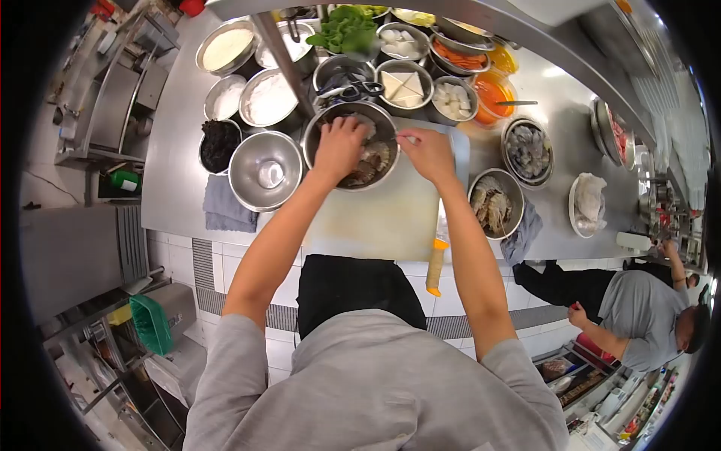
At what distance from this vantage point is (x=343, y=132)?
40.8cm

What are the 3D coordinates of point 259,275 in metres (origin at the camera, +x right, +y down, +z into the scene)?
(-0.158, 0.077, 0.294)

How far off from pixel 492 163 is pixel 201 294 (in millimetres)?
1856

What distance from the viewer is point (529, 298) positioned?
1.434m

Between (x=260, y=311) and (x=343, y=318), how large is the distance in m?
0.182

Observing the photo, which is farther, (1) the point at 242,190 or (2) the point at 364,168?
(2) the point at 364,168

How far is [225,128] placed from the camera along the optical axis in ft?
1.436

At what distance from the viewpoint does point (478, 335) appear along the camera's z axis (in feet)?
1.022

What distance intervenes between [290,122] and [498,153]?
1.842 feet

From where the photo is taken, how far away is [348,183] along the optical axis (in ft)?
1.567

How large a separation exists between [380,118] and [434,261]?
0.357m

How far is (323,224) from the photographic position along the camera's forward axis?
0.519 metres

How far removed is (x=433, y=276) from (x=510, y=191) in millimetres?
313

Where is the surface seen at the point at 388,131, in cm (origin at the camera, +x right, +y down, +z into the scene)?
(3.9, -20.3, 49.6)

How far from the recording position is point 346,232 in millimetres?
513

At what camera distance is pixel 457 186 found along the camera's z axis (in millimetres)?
374

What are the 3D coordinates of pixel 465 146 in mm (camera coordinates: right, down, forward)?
(240, -189, 535)

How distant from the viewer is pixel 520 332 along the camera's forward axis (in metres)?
1.519

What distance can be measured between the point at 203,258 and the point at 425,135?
5.246 ft
